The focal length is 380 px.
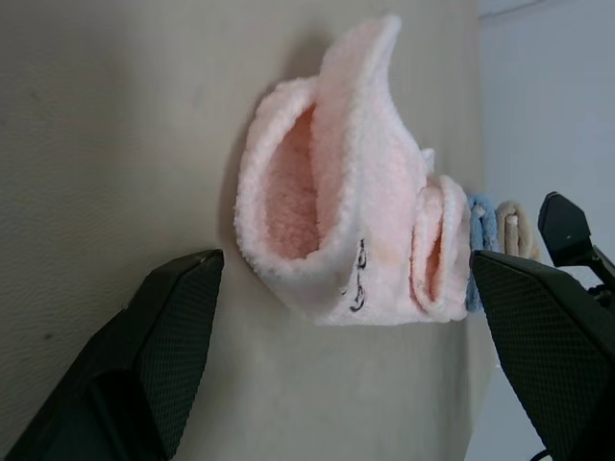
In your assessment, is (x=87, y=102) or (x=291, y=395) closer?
(x=87, y=102)

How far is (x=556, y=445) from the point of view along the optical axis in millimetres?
69

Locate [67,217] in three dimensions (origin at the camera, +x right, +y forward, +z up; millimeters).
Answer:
(-45, 71, 3)

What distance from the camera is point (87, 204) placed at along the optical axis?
74 millimetres

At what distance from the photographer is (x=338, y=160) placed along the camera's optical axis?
9.5 centimetres

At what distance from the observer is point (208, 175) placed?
0.321 feet

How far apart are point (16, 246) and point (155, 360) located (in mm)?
31

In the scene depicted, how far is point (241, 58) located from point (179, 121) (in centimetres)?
3.3

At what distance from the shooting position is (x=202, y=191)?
0.096 metres

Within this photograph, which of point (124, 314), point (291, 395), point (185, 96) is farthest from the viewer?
point (291, 395)

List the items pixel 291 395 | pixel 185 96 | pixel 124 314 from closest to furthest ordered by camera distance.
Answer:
pixel 124 314 → pixel 185 96 → pixel 291 395

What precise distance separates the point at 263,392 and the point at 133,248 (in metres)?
0.062

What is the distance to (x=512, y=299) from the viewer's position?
82 millimetres

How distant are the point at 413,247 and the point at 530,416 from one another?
0.113 metres

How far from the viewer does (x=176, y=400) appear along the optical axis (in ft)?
0.233

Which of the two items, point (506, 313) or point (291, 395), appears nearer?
point (506, 313)

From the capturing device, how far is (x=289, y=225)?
0.105m

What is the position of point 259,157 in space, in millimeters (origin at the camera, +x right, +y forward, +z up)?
(-12, 98, 19)

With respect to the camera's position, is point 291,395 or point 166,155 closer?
point 166,155

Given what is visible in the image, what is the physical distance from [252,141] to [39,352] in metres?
0.067

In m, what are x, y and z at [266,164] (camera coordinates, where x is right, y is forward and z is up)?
(-0.011, 0.099, 0.017)

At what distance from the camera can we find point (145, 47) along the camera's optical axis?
0.084 metres
